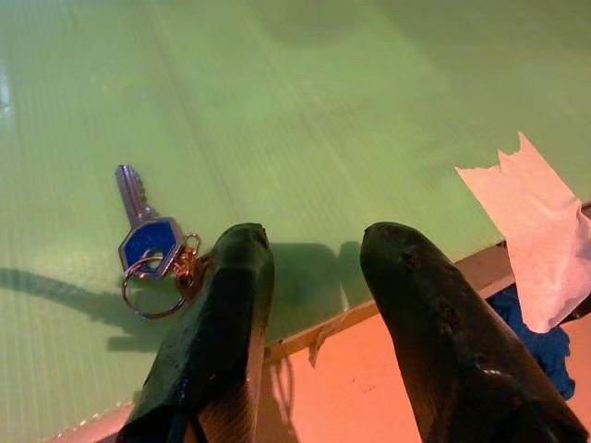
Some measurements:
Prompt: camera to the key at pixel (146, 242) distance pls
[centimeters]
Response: I'd say 12.4 cm.

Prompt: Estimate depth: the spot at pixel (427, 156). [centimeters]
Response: Looks like 16.7 cm.

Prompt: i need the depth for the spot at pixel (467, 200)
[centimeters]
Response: Its depth is about 15.6 cm.

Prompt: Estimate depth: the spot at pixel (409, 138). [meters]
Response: Looks like 0.171 m.

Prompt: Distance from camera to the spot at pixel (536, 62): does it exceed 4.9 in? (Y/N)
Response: Y

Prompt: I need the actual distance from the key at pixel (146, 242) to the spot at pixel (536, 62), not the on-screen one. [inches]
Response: Roughly 9.2 in.

